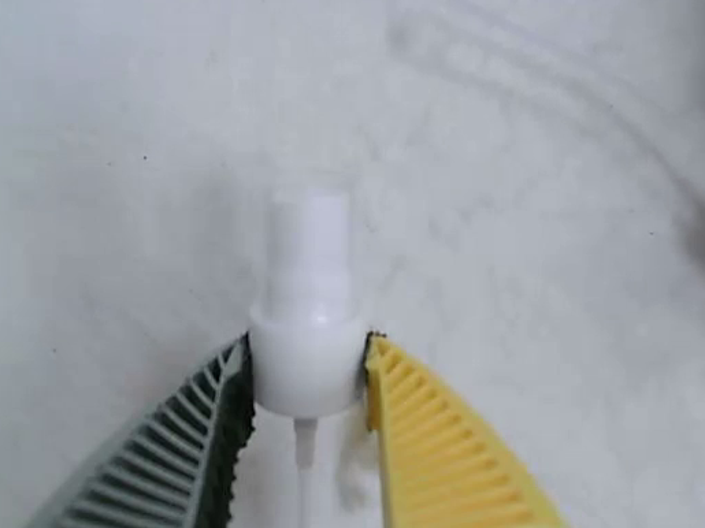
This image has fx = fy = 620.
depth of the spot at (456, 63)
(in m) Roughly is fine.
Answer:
0.19 metres
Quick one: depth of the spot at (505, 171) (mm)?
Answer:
177 millimetres
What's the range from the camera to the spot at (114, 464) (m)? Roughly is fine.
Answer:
0.09 metres
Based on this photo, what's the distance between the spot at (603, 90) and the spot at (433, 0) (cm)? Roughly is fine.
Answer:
6 centimetres
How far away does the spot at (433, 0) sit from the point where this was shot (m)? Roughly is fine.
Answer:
0.19 metres
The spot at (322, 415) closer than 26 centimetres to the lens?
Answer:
Yes
